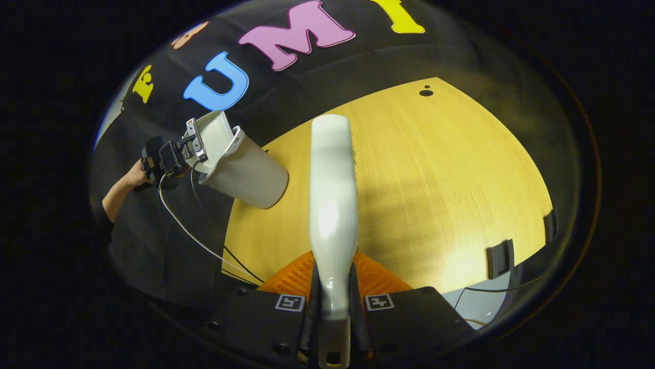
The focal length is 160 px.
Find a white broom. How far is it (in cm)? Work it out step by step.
Position in the image: (332, 205)
Edge pixels: (310, 241), (356, 241)
Span in the image = 356 - 310 = 46 px
Physical span ≈ 3.0 cm
Depth = focal length · physical span / span in the image = 160 · 3.0 / 46 = 10.4 cm
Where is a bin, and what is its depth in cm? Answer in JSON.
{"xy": [248, 173], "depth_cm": 41.9}
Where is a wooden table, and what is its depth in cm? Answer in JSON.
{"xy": [440, 189], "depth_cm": 26.8}
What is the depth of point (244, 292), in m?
0.062
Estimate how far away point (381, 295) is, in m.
0.065
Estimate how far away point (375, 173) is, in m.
0.370
